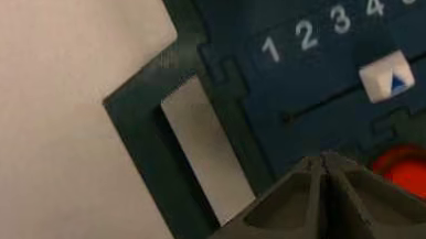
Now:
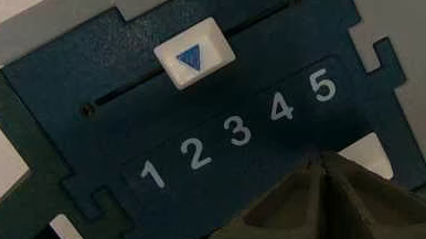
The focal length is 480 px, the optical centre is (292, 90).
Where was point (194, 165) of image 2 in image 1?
[304, 46]
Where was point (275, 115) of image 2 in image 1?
[370, 10]
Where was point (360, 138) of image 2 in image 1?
out of view
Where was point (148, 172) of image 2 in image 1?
[268, 47]
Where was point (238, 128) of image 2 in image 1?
[341, 17]
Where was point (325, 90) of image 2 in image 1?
out of view
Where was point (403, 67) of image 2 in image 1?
out of view
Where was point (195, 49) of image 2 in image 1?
out of view
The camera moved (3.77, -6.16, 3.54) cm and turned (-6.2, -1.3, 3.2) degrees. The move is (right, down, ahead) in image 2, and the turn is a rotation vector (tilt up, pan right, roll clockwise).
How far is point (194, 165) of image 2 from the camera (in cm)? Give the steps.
Same point in image 1: (304, 46)
Lens distortion: small
Corrected for the turn = (304, 46) rotated by (6.2, 1.3, -3.2) degrees = (311, -8)
Shift in y = -8 − 165 = -173 px
Pixels from centre = -8 − 90 = -98 px
Depth = (focal length × move down − pixels from centre × move ahead) / shift = (480 × (-6.16) − (-98) × 3.54) / (-173) = (-2956.8 − (-346.92)) / (-173) = -2609.88 / (-173) = 15.1 cm
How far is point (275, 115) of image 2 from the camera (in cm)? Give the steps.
Same point in image 1: (370, 10)
Lens distortion: small
Corrected for the turn = (370, 10) rotated by (6.2, 1.3, -3.2) degrees = (377, -50)
Shift in y = -50 − 115 = -165 px
Pixels from centre = -50 − 90 = -140 px
Depth = (focal length × move down − pixels from centre × move ahead) / shift = (480 × (-6.16) − (-140) × 3.54) / (-165) = (-2956.8 − (-495.6)) / (-165) = -2461.2 / (-165) = 14.9 cm
